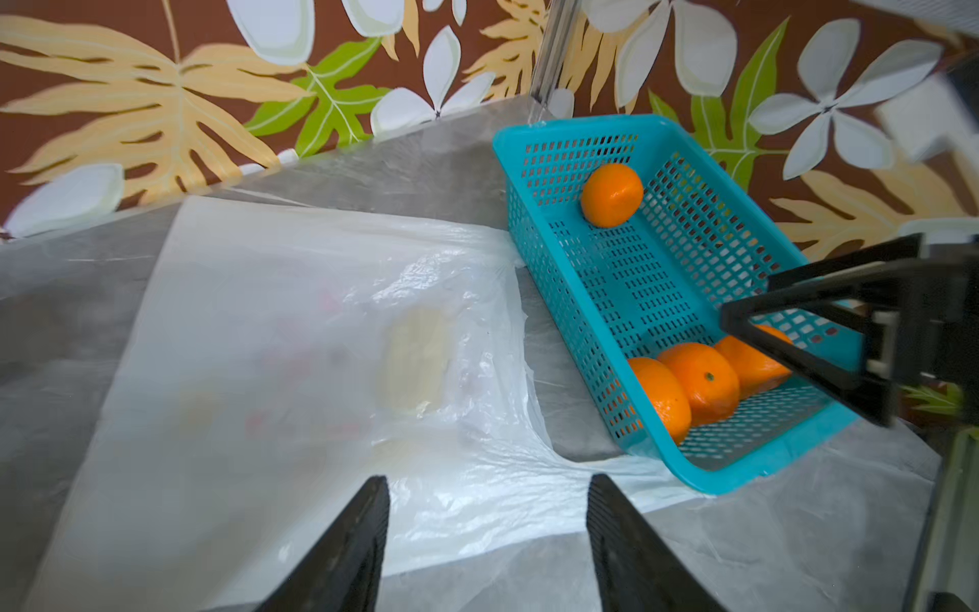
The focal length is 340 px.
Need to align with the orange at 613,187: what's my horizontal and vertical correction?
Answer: Roughly 153 millimeters right and 17 millimeters up.
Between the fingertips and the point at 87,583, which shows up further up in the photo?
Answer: In the photo, the fingertips appear further up.
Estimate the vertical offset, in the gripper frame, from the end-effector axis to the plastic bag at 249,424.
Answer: It's 115 millimeters down.
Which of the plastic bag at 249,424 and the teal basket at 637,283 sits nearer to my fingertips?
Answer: The plastic bag, it's closer.
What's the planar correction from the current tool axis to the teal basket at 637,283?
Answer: You'd move 186 millimeters right and 84 millimeters down.
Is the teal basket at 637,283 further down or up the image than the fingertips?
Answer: The teal basket at 637,283 is further up in the image.
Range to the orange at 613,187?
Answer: Around 414 millimeters.
